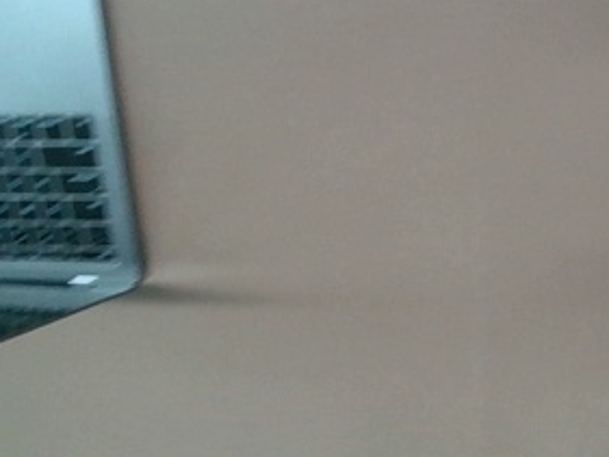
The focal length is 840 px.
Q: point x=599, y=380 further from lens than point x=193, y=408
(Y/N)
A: N
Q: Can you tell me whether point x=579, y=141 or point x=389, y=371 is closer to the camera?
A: When point x=579, y=141 and point x=389, y=371 are compared by distance to the camera, the closer is point x=579, y=141.
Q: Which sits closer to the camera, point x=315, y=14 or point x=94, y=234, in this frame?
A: Of the two, point x=315, y=14 and point x=94, y=234, the one nearest the camera is point x=315, y=14.
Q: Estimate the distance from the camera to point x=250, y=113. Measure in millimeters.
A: The camera depth at point x=250, y=113 is 541 mm.
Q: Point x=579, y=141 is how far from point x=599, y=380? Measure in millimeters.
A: The real-world distance between point x=599, y=380 and point x=579, y=141 is approximately 166 mm.
